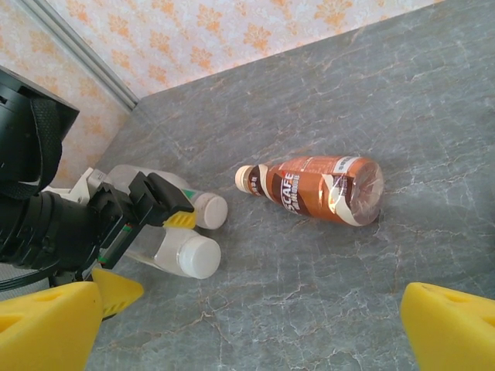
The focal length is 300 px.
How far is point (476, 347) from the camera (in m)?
0.065
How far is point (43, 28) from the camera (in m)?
0.660
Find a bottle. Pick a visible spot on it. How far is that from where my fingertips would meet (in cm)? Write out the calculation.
Where the fingertips would meet: pixel (251, 296), depth ~ 9.3 cm
Bottle: pixel (339, 189), depth ~ 24.1 cm
Forward = object depth - fingertip depth = 24.1 - 9.3 = 14.8 cm
Right of the fingertips ~ 7.0 cm
Down from the fingertips ~ -3.0 cm
Distance = sqrt(forward**2 + right**2 + down**2) = sqrt(14.8**2 + 7.0**2 + (-3.0)**2) = 16.6 cm
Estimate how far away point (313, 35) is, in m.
0.517
